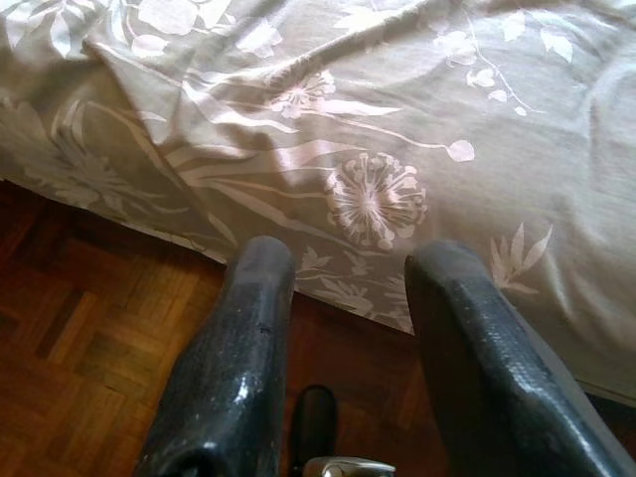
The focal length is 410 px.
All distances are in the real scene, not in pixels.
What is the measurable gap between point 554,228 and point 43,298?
849 mm

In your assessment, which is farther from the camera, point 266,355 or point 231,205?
point 231,205

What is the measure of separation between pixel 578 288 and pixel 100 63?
1.379ft

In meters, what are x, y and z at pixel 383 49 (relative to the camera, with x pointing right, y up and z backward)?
(0.054, 0.161, -0.337)

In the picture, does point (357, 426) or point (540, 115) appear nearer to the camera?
point (540, 115)

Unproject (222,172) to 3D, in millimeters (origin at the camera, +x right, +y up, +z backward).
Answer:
(-77, 52, -317)

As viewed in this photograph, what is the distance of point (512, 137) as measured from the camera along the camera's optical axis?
320 mm

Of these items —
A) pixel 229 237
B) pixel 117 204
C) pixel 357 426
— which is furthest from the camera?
pixel 357 426

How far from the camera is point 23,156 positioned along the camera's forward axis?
380 mm

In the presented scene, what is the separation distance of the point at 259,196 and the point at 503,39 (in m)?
0.254

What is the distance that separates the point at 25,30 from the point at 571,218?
461 mm

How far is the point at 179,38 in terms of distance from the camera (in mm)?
329

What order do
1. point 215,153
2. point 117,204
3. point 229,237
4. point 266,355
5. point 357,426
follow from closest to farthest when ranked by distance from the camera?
point 266,355 → point 215,153 → point 229,237 → point 117,204 → point 357,426

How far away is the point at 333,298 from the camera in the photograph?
0.449 m

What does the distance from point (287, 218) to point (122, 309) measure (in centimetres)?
55.3

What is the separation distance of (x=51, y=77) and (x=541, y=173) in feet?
1.323

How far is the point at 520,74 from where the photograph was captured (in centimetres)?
33.8

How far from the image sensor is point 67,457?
0.671 meters

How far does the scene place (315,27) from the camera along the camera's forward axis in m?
0.341

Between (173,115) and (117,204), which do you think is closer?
(173,115)

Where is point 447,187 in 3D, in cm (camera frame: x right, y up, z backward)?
(10.0, 4.0, -31.1)

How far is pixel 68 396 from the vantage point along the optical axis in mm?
700

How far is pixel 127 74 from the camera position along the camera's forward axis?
12.46 inches
